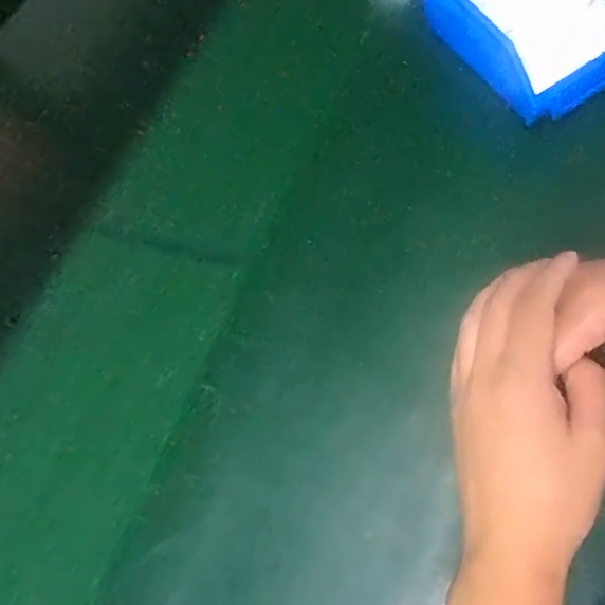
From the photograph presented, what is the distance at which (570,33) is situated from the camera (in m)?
0.38

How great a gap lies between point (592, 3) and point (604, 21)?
0.01 meters

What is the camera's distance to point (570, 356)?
11.22 inches

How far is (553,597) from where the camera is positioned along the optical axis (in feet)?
0.86

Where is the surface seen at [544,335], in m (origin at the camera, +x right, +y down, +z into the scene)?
(0.114, 0.015, 0.279)

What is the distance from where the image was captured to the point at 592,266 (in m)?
0.29

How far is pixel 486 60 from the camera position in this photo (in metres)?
0.39

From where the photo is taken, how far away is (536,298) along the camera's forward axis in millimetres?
292

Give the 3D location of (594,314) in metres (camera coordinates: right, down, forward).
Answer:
(0.142, 0.005, 0.282)

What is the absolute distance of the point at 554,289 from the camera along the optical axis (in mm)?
290

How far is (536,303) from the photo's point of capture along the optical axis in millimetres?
292

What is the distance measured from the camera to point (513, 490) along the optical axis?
272 millimetres

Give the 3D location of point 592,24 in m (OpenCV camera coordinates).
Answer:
(0.197, -0.187, 0.371)
